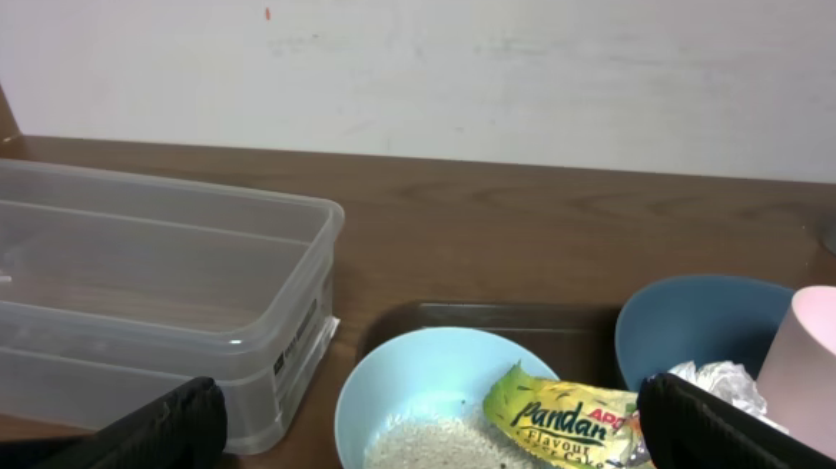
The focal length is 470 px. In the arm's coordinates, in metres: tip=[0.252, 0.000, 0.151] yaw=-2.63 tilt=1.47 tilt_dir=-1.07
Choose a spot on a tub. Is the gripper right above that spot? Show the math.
Tub: pixel (128, 308)
Where the gripper would land: below the image
Error right in the image ≈ -0.215 m
Error up in the image ≈ 0.203 m
Image right, in the arm's axes = (cos(yaw), sin(yaw)) = (cos(-2.63), sin(-2.63)) = (-0.872, -0.490)
Image up, in the arm's axes = (-sin(yaw), cos(yaw)) = (0.490, -0.872)
Move = error right × image right + error up × image up = -0.215 × (-0.872, -0.490) + 0.203 × (0.490, -0.872) = (0.287, -0.072) m
New position = tip + move = (0.252, 0.000) + (0.287, -0.072) = (0.539, -0.072) m
Length of the move = √(0.287² + (-0.072)²) = 0.296 m
Lined up (within 0.02 m)? 0.296 ≥ 0.02, so no
